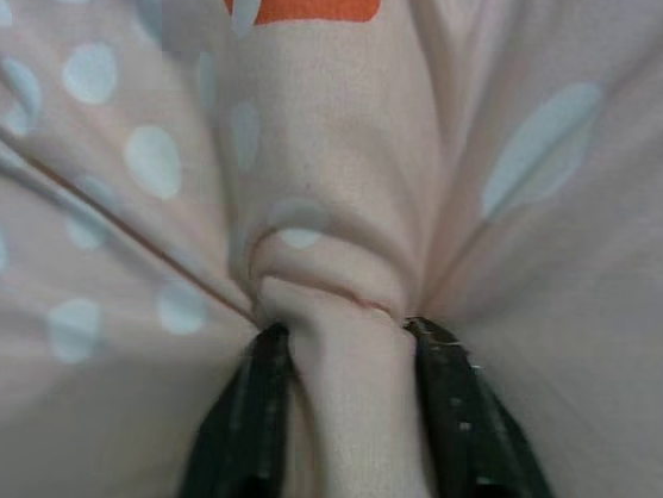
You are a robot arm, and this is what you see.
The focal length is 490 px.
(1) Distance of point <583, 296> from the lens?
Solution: The camera is 3.3 inches from point <583, 296>.
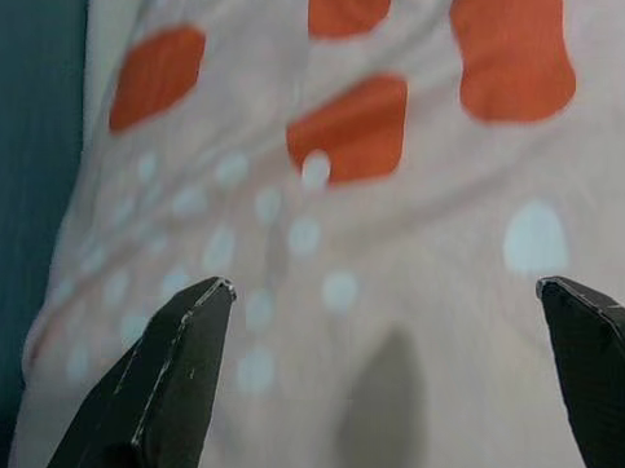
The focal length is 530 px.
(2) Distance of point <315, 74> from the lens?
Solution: The camera is 8.3 inches from point <315, 74>.
